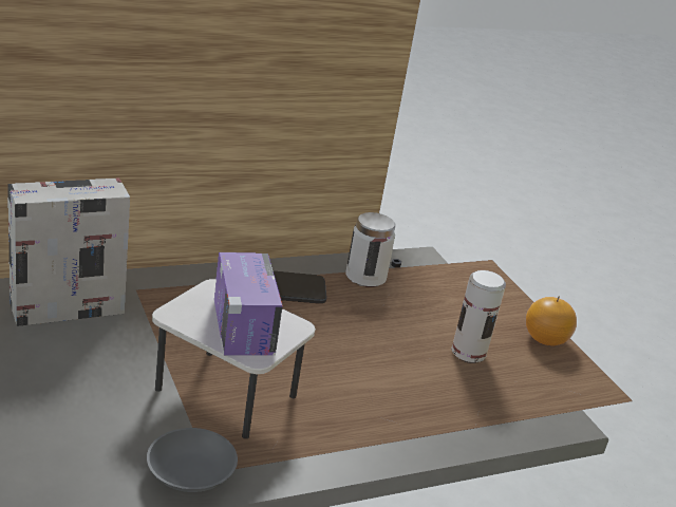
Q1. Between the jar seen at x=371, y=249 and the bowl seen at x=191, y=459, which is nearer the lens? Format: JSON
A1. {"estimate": "bowl"}

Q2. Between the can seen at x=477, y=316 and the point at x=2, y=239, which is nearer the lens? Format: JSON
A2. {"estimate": "can seen at x=477, y=316"}

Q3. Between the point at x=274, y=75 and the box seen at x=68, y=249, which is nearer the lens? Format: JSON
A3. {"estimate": "box seen at x=68, y=249"}

